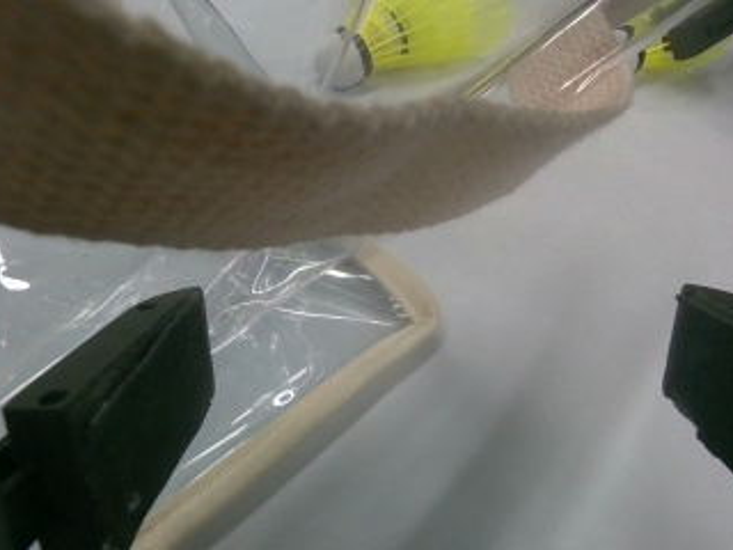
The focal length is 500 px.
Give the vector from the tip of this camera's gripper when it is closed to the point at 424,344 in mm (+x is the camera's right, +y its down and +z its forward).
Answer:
(4, 16, 49)

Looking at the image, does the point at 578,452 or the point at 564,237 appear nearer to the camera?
the point at 578,452

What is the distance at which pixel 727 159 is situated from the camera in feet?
0.852

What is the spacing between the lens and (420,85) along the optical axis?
278 mm

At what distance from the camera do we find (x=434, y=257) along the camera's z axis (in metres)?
0.190

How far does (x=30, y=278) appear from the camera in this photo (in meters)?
0.164

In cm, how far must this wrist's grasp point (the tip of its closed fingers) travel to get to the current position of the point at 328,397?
4.5

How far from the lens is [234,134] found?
0.104ft

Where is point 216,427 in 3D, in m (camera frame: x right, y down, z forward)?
(-0.041, 0.041, 0.136)

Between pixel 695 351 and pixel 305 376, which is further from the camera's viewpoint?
pixel 305 376

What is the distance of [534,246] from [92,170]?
186 millimetres

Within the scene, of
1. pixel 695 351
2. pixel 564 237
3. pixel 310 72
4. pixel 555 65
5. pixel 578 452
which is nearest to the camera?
pixel 695 351

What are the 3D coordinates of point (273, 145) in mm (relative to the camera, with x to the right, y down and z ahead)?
(-6, -9, 33)

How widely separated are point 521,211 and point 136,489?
184mm

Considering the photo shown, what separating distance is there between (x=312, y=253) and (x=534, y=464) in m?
0.097

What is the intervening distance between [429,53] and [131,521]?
10.41 inches

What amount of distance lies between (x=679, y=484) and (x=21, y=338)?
0.198 metres

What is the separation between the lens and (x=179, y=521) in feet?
0.371

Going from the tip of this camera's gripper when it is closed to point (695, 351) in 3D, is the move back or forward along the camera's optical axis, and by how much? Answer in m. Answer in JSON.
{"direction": "back", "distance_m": 0.034}

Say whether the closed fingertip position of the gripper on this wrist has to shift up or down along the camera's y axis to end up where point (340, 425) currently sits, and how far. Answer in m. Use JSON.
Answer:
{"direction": "down", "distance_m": 0.036}

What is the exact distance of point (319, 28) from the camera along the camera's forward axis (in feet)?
1.029

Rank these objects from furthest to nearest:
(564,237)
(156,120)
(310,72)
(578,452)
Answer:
1. (310,72)
2. (564,237)
3. (578,452)
4. (156,120)

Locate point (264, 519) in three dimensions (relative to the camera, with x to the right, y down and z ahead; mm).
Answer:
(-25, 61, 124)

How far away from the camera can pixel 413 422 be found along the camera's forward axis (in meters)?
0.144

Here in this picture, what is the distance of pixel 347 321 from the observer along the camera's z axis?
6.38 inches

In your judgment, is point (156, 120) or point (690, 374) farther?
point (690, 374)
